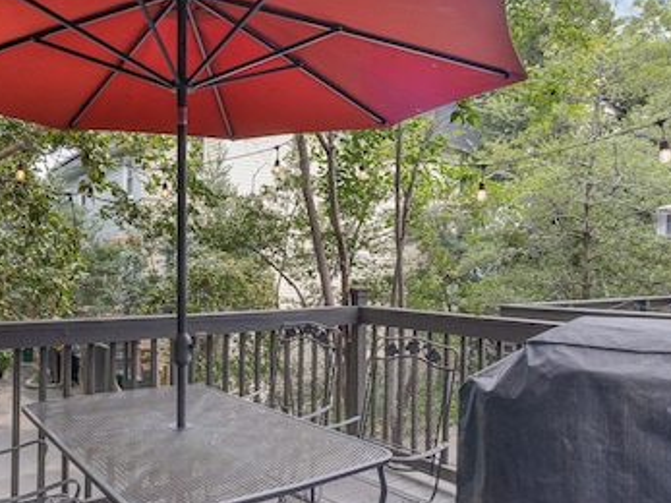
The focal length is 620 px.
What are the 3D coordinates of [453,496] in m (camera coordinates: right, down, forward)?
(0.65, 1.39, 3.57)

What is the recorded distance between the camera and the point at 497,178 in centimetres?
1277

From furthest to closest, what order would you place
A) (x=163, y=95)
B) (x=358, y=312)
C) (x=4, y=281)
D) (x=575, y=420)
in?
(x=4, y=281) → (x=358, y=312) → (x=163, y=95) → (x=575, y=420)

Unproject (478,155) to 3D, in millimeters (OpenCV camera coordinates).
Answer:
(2518, -1716, 11635)

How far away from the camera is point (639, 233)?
10.9m

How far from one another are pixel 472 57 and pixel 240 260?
24.4 feet

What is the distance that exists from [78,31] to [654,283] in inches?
428

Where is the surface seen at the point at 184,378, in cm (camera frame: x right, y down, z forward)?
(-57, 48, 226)

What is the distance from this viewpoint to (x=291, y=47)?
2.30m

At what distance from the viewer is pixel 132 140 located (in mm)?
6494

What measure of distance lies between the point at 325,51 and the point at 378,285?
7.60 meters

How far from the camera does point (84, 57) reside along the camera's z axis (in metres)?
2.33

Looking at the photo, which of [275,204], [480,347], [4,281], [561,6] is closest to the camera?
[480,347]

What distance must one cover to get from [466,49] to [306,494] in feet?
6.30

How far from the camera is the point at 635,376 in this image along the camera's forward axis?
225 centimetres

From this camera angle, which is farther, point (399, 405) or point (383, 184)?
point (383, 184)

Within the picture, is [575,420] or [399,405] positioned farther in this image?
[399,405]

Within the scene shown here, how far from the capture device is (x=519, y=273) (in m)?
11.4

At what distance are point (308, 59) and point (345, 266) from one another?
4.65m

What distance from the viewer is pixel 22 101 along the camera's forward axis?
2.76m

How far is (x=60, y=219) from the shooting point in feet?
20.2

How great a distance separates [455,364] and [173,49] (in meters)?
2.74

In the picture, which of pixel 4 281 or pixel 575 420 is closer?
pixel 575 420
